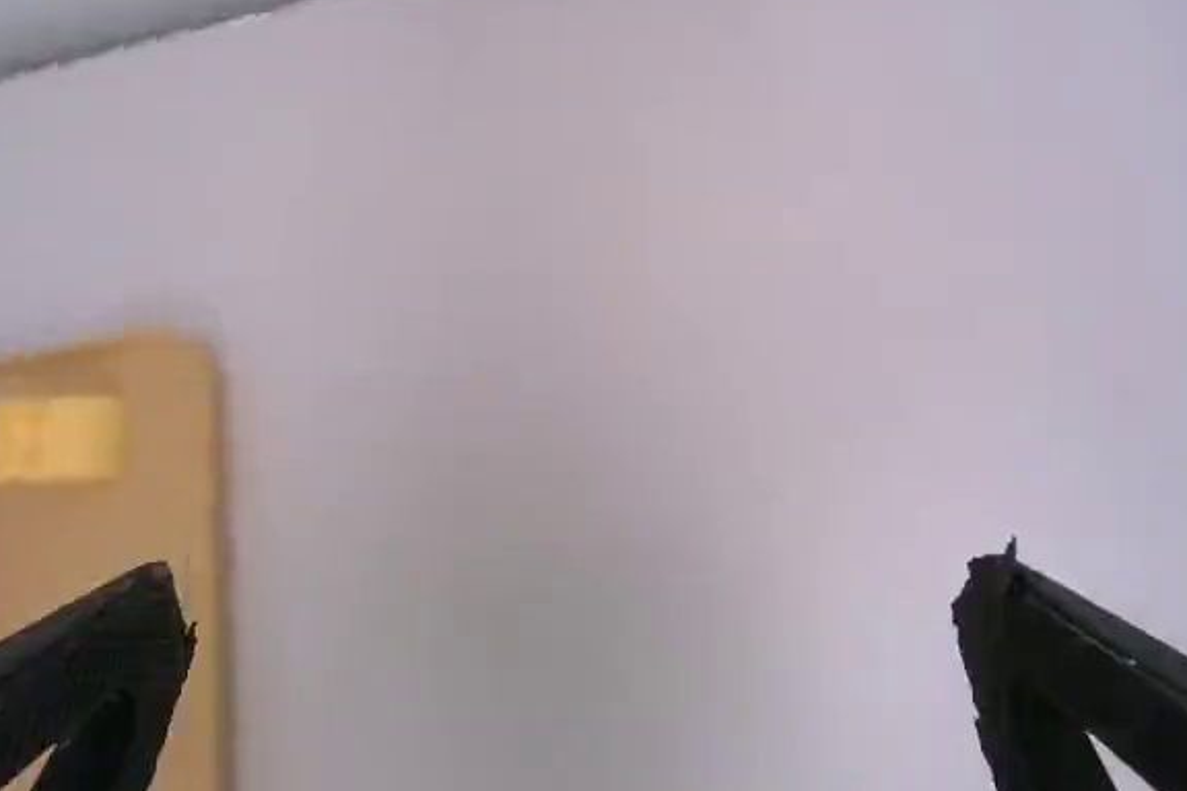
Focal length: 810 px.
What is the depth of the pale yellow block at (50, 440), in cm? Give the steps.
Real size ≈ 3.5 cm
Edges: (50, 396), (50, 485)
Apparent size = 485 − 396 = 89 px
Depth = focal length × real size ÷ apparent size = 810 × 3.5 ÷ 89 = 31.9 cm
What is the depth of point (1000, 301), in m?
0.293
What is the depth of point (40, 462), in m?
0.311
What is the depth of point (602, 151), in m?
0.336
